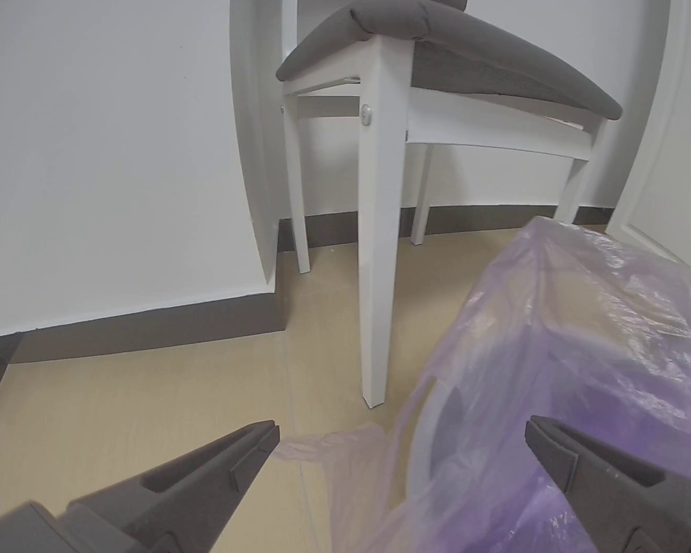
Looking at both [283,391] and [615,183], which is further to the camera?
[615,183]

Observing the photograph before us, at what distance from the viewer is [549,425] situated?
2.62 inches

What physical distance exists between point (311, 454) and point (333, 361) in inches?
6.31

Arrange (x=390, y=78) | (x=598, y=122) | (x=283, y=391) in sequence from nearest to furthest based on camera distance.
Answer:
(x=390, y=78) < (x=598, y=122) < (x=283, y=391)

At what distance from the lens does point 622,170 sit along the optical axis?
2.413ft

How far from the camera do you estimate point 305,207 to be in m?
0.68

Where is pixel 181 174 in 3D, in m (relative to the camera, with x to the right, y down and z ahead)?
(-0.221, -0.136, 0.329)

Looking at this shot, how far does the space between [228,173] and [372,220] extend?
24.8 cm

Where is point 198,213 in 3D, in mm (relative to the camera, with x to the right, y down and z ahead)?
(-211, -89, 364)

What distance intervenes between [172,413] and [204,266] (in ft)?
0.79

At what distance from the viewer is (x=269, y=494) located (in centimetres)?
28.2

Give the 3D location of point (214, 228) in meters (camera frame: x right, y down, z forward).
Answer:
(-0.193, -0.071, 0.382)

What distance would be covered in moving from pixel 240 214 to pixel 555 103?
49.0 cm

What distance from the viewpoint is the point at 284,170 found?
2.003 ft

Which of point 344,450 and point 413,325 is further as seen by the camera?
point 413,325

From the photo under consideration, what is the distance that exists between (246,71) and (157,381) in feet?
1.74

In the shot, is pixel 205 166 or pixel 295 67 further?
pixel 205 166

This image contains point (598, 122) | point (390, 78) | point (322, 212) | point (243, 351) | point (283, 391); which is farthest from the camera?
point (322, 212)

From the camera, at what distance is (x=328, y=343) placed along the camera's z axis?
0.48 metres

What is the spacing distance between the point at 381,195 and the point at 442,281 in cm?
47.2

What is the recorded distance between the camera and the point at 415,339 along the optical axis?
479mm

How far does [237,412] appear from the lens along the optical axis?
37.8 centimetres

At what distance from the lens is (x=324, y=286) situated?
2.007ft
